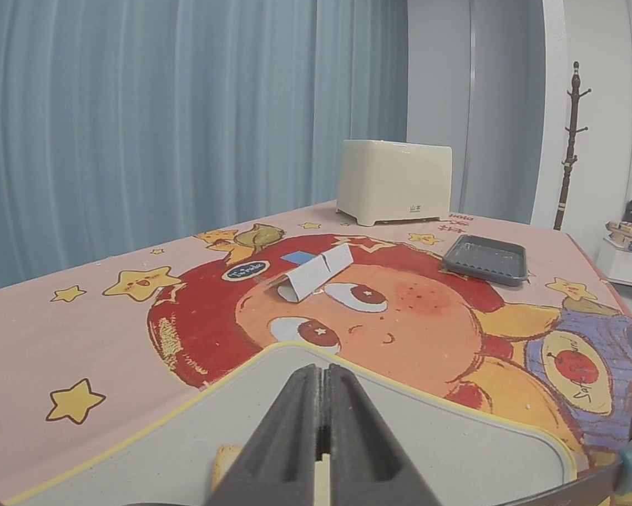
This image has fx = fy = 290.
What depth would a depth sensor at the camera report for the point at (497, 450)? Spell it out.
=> five inches
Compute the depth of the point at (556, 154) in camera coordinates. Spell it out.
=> fifty-five inches
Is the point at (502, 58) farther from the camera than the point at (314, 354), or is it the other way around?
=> the point at (502, 58)
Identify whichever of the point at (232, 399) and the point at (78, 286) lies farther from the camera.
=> the point at (78, 286)
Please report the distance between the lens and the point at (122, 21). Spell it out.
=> twenty-one inches
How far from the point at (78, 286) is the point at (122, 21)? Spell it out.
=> thirty-one inches
